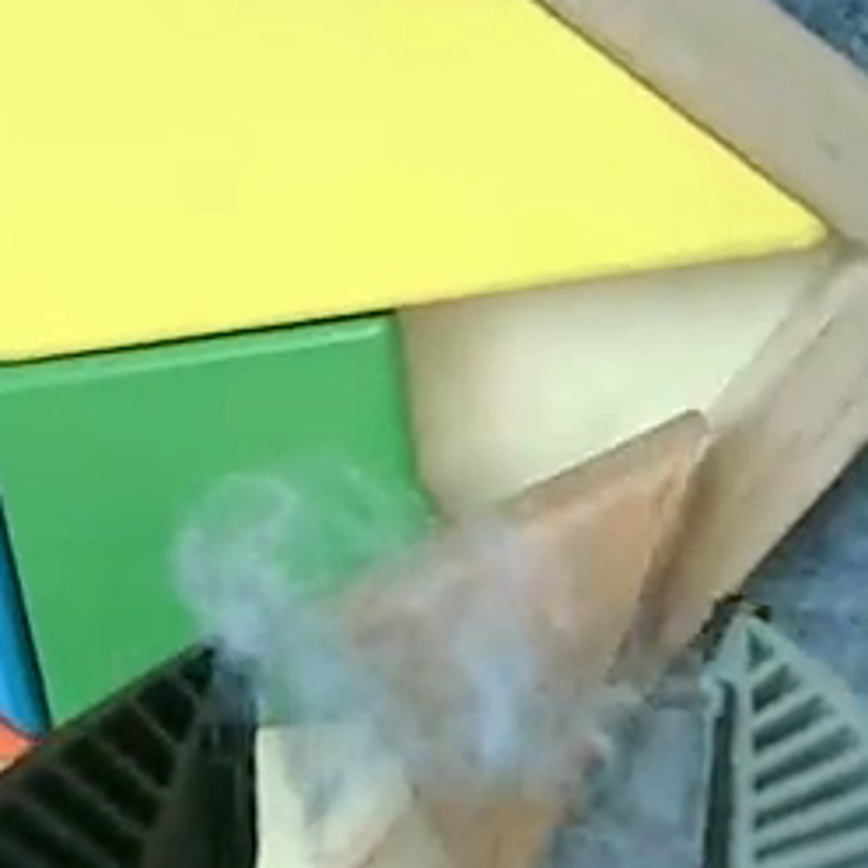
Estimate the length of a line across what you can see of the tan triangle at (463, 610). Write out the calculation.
True size ≈ 2.0 cm
Edge pixels: (381, 571), (612, 681)
Apparent size = sqrt((612 - 381)^2 + (681 - 571)^2) = 256 px
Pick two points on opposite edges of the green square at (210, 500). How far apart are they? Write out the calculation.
True size ≈ 3.5 cm
Edge pixels: (13, 544), (416, 455)
Apparent size = sqrt((416 - 13)^2 + (544 - 455)^2) = 413 px
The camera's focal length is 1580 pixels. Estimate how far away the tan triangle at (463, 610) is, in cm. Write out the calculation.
Distance from the camera = focal length * true size / apparent size = 1580 * 2.0 / 256 = 12.3 cm
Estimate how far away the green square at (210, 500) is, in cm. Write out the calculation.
Distance from the camera = focal length * true size / apparent size = 1580 * 3.5 / 413 = 13.4 cm
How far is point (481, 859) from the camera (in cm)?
12.9
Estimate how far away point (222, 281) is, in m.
0.124
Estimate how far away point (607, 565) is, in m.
0.118
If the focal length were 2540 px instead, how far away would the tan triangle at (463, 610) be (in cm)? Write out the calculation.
Distance from the camera = focal length * true size / apparent size = 2540 * 2.0 / 256 = 19.8 cm
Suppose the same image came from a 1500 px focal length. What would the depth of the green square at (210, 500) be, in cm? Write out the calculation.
Distance from the camera = focal length * true size / apparent size = 1500 * 3.5 / 413 = 12.7 cm
